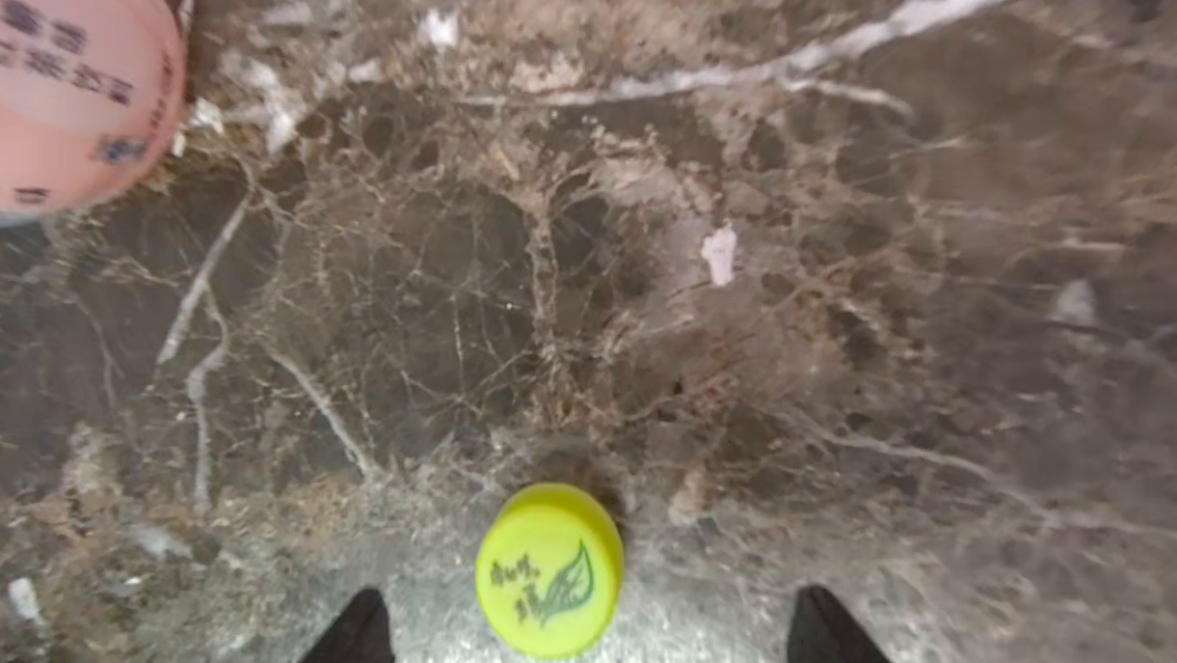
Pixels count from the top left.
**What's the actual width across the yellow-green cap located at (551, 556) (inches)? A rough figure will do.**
About 1 inch

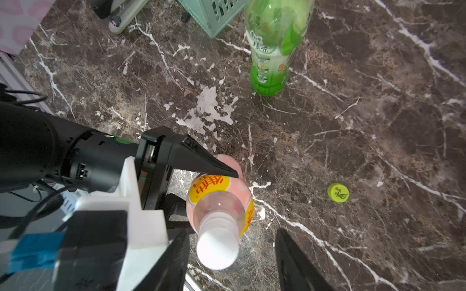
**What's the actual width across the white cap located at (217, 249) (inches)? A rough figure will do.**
About 1 inch

